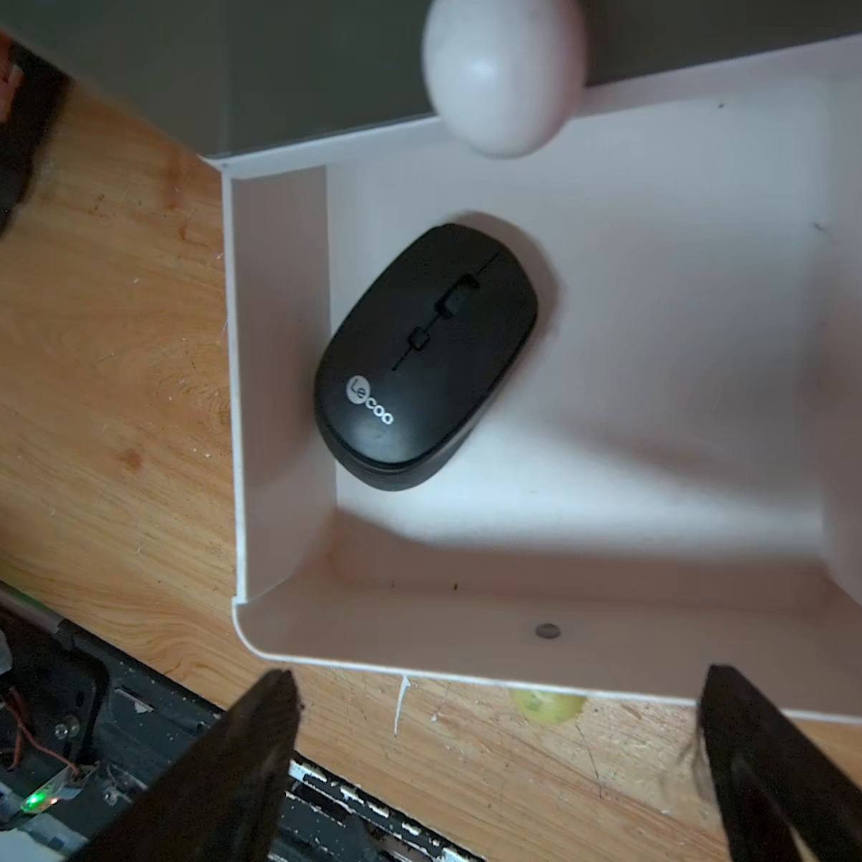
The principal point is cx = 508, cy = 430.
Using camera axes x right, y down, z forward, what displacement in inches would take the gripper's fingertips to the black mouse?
-1.1, -2.8, 2.8
